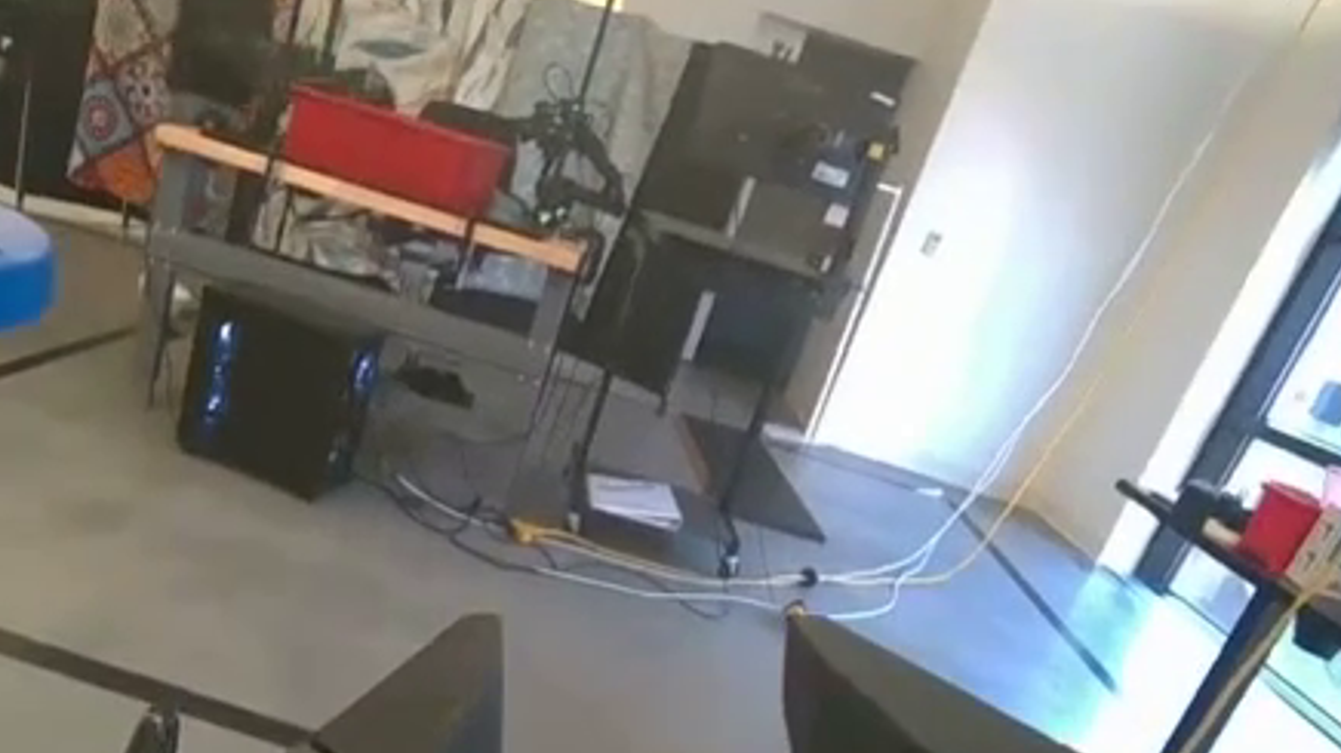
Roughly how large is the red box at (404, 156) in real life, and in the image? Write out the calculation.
Real size ≈ 59.9 cm
Edge pixels: (290, 122), (496, 184)
Apparent size = √((496 − 290)² + (184 − 122)²) = 215 px
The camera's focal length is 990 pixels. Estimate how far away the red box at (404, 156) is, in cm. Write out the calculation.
Distance from the camera = focal length × real size ÷ apparent size = 990 × 59.9 ÷ 215 = 275.8 cm
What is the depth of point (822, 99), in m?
2.710
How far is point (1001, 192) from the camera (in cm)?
395.0
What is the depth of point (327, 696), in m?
1.941
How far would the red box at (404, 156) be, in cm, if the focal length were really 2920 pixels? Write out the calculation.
Distance from the camera = focal length × real size ÷ apparent size = 2920 × 59.9 ÷ 215 = 813.5 cm
